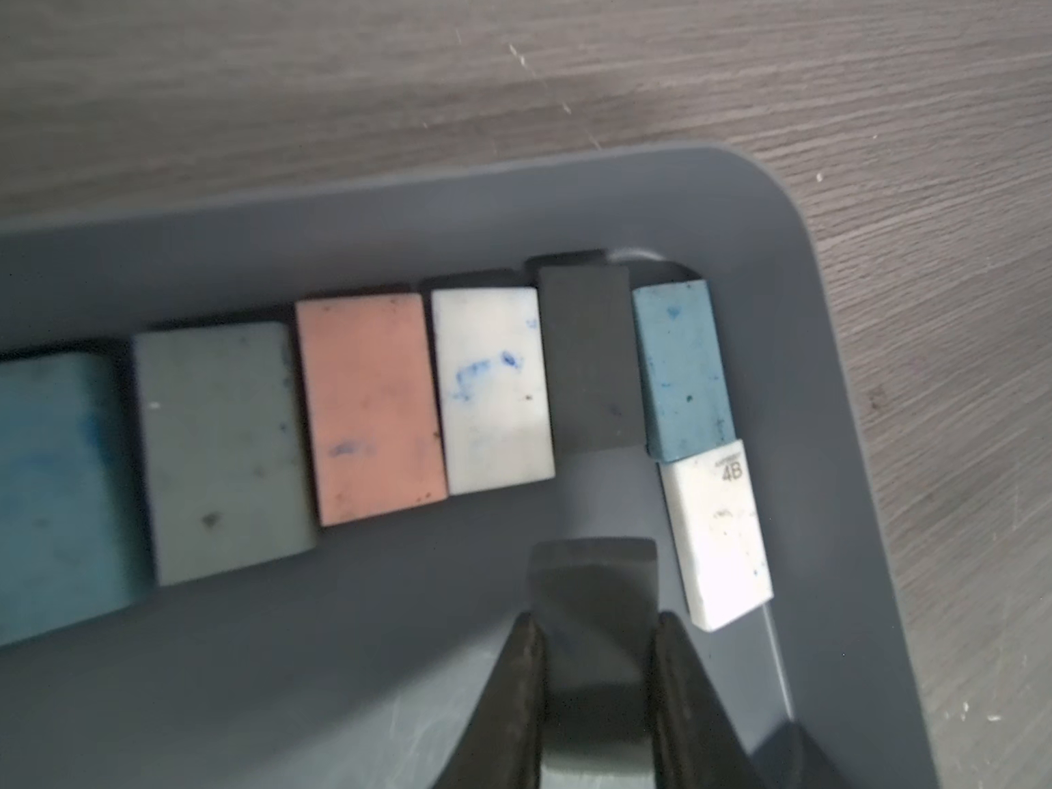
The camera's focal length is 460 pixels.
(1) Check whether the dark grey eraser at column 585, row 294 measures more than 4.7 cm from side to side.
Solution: no
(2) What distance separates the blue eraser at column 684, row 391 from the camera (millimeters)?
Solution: About 125 mm from the camera.
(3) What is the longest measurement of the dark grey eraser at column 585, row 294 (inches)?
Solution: Maybe 1.7 in.
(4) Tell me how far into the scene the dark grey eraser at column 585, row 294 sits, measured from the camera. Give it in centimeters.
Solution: The dark grey eraser at column 585, row 294 sits about 11.7 cm away.
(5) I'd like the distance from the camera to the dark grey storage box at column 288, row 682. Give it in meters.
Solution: Maybe 0.097 m.
